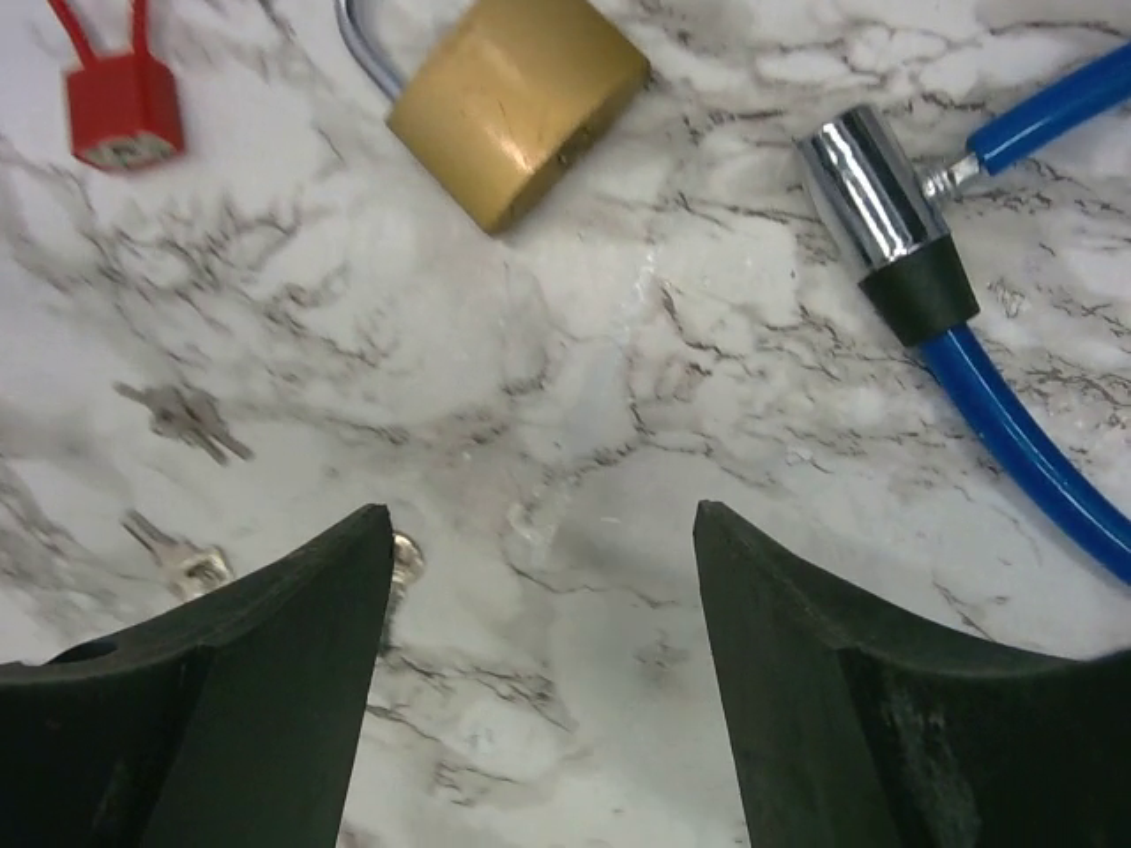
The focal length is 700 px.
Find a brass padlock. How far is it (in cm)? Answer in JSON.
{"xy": [532, 78], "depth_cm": 19.6}
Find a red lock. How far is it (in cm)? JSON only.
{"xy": [124, 106], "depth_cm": 22.9}
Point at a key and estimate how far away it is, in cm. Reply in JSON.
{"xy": [195, 569], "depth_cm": 25.6}
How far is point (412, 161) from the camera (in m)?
0.225
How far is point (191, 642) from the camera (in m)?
0.079
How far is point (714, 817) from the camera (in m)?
0.212
